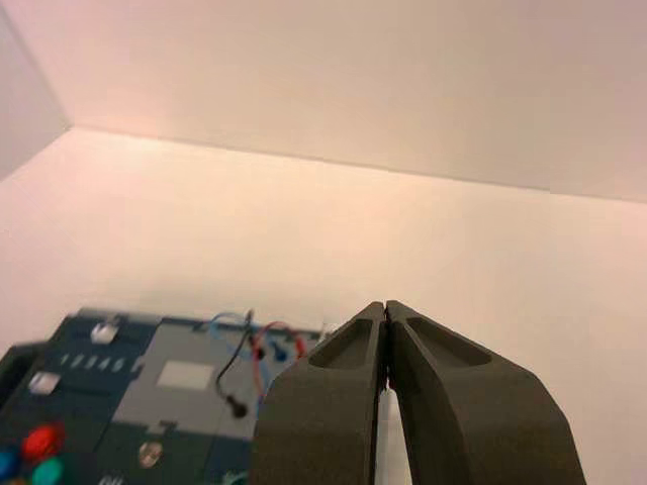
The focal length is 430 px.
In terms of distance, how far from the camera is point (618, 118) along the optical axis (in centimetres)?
51.0

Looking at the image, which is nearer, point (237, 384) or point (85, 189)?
point (237, 384)

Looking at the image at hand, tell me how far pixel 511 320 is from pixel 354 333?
17.22 inches

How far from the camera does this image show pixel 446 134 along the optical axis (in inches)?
23.97

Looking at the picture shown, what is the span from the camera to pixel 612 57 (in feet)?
1.530

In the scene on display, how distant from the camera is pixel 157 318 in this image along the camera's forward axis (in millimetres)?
462

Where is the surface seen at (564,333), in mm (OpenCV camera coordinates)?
(273, 104, 463)

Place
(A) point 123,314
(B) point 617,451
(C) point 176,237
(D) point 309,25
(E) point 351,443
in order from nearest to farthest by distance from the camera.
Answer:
(E) point 351,443
(B) point 617,451
(A) point 123,314
(D) point 309,25
(C) point 176,237

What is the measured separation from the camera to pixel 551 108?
1.741 feet

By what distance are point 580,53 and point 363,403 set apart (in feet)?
1.820

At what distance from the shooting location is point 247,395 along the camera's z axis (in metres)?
0.391

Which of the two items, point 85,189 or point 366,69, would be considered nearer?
point 366,69

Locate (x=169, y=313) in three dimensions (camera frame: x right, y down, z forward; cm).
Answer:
(-19.5, 9.1, 56.3)

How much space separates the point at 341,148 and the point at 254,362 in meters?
0.396

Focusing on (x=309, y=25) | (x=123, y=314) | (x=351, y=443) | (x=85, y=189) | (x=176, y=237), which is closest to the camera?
(x=351, y=443)

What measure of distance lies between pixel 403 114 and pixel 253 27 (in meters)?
0.239

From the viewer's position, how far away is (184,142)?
0.812m

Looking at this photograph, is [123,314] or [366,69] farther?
[366,69]

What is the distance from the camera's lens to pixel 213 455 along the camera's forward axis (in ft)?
1.181

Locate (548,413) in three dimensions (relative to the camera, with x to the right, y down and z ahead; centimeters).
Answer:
(3.7, 2.8, 6.7)

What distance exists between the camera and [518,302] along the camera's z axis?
1.633 ft

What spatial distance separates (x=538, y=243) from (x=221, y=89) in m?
0.526

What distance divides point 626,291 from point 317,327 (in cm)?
37.4
